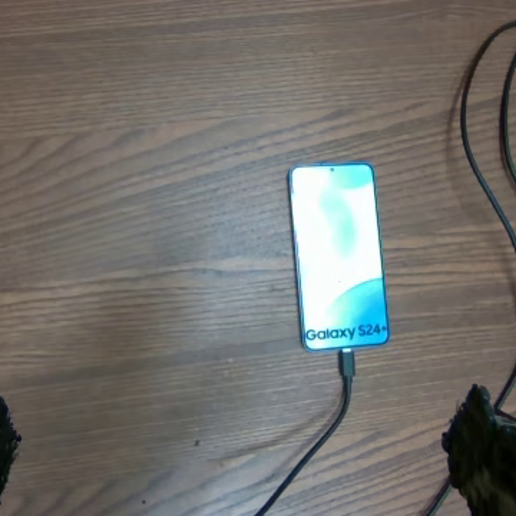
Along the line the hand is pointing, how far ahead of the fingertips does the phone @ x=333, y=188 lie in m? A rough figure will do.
0.32
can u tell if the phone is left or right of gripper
right
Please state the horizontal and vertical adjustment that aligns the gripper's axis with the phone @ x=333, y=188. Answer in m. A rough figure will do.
0.08 to the right, 0.05 down
